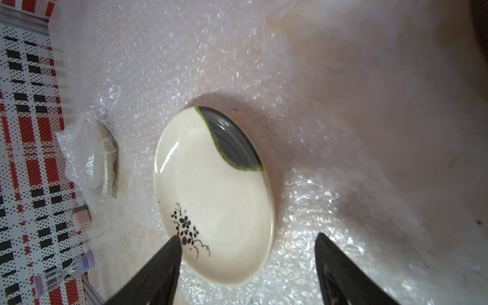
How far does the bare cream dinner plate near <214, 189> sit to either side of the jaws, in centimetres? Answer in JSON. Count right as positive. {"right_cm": -3.1}
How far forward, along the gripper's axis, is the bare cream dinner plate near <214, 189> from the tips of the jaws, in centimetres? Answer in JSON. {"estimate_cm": 7.0}
